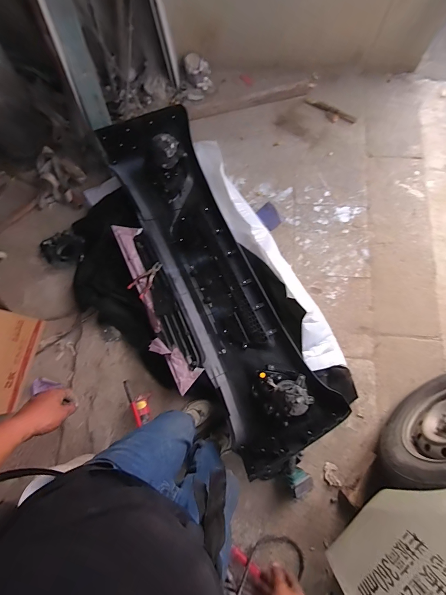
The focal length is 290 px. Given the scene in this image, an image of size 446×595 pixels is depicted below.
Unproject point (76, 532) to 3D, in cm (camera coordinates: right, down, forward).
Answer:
(-14.5, 23.2, 29.1)

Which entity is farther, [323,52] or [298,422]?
[323,52]

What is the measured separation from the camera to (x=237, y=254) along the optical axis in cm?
150.4

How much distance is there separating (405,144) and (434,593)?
76.61 inches

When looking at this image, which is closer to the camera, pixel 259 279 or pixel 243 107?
pixel 259 279

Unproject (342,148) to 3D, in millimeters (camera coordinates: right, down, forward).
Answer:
(680, -851, 1680)

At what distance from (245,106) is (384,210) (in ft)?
3.38

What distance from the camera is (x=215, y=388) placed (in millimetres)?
1278

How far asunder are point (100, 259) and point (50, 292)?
390 millimetres

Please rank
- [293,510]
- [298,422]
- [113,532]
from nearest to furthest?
[113,532] → [298,422] → [293,510]

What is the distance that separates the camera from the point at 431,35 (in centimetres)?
158.6

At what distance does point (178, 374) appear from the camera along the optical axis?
129.4 centimetres

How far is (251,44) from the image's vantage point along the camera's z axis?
1722mm

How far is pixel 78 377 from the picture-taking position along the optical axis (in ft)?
4.79

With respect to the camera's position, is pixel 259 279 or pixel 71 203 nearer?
pixel 259 279

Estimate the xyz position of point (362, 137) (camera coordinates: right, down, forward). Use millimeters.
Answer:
(807, -925, 1701)

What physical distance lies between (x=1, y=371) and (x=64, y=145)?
4.294 feet

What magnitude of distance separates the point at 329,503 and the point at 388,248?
123.2 cm

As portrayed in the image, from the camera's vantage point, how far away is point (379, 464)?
1157 millimetres

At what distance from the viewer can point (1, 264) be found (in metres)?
1.62

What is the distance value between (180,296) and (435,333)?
4.021 ft

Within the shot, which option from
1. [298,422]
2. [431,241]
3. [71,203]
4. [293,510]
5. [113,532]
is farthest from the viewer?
[71,203]

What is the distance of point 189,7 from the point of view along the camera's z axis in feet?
4.98
